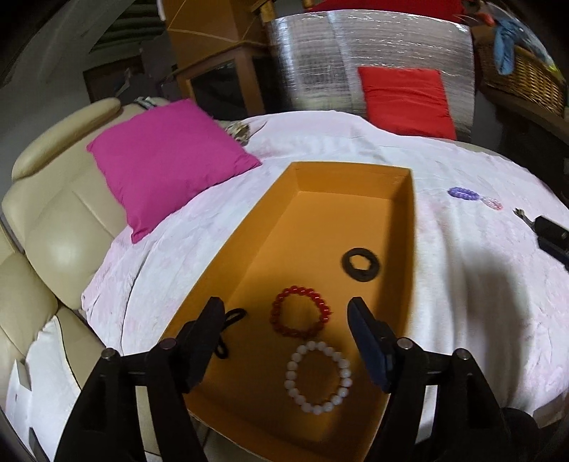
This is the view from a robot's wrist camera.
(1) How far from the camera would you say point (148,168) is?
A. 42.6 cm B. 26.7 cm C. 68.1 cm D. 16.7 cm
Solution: A. 42.6 cm
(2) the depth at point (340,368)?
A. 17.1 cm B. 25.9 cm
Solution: A. 17.1 cm
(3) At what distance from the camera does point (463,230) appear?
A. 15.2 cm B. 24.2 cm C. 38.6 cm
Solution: B. 24.2 cm
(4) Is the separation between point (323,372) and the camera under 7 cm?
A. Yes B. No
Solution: B. No
